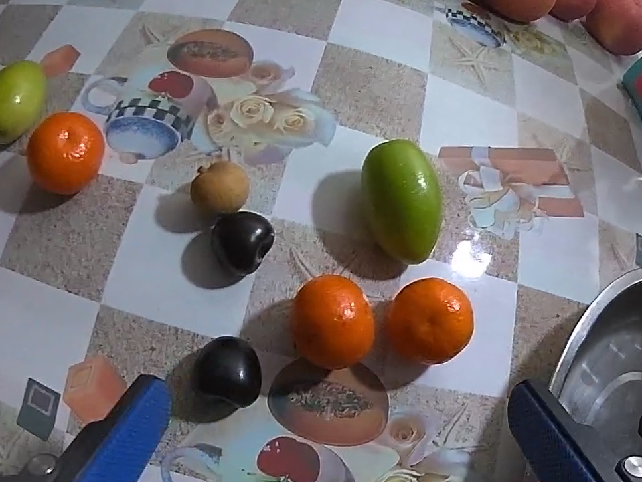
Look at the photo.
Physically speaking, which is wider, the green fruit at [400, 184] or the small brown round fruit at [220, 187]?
the green fruit
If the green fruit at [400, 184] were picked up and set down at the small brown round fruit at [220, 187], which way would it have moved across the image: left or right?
left
